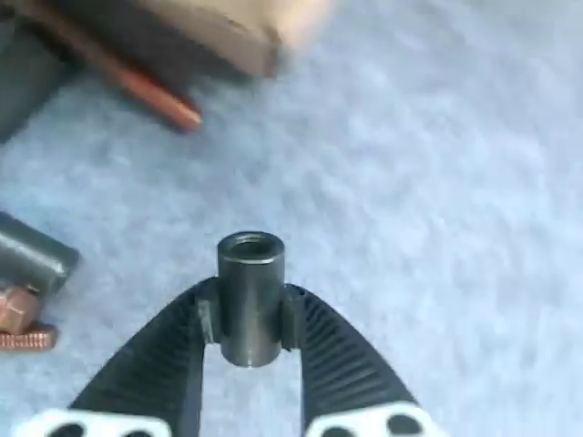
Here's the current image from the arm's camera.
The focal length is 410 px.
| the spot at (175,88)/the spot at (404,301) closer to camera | spot at (175,88) |
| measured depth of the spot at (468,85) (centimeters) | 14.5 |
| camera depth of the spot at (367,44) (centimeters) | 13.9 |
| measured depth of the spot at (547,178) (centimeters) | 15.7 |
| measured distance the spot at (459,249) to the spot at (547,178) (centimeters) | 4.2 |
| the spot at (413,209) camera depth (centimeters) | 15.3 |
